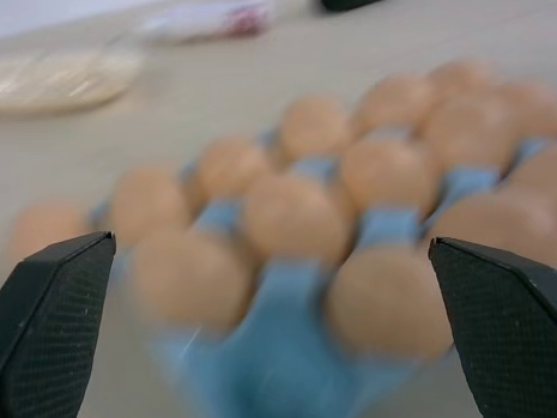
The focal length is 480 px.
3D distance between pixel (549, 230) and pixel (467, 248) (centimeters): 7.7
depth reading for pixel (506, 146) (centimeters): 21.1
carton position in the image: (266, 392)
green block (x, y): not visible
